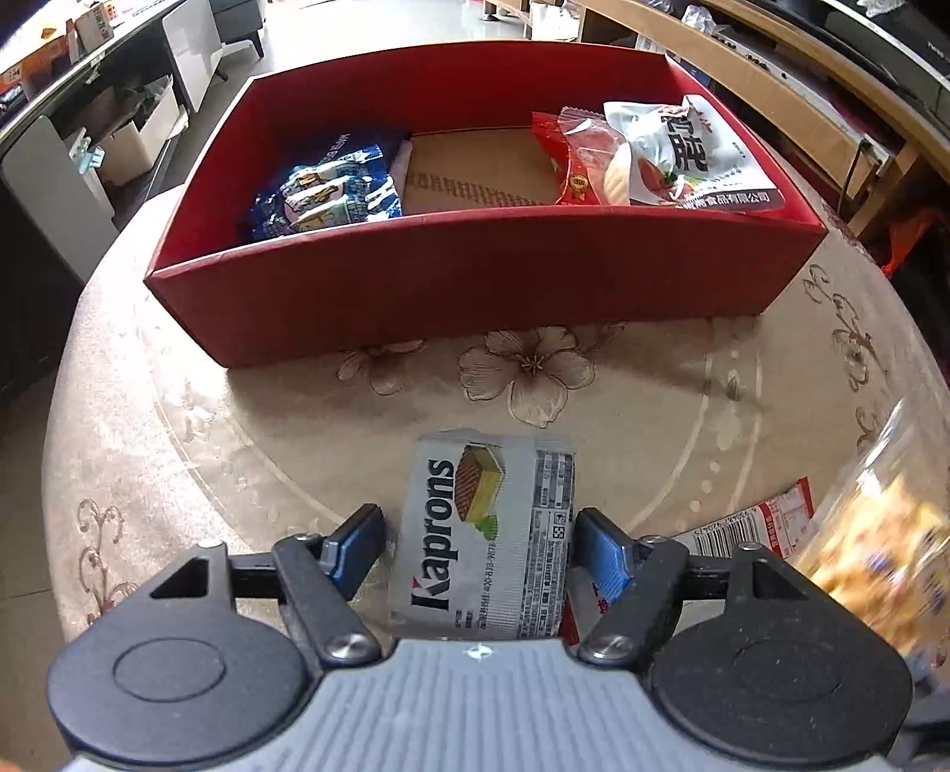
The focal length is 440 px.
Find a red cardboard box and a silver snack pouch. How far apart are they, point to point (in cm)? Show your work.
Red cardboard box: pixel (443, 274), depth ≈ 14.9 cm
Silver snack pouch: pixel (486, 524), depth ≈ 13.4 cm
Gap in the image plane ≈ 8.4 cm
Depth gap = 14.9 - 13.4 = 1.5 cm
Total distance = √(gap in the image plane² + depth gap²) = √(8.4² + 1.5²) = 8.5 cm
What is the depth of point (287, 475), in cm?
16.5
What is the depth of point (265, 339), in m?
0.165
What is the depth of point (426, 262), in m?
0.142
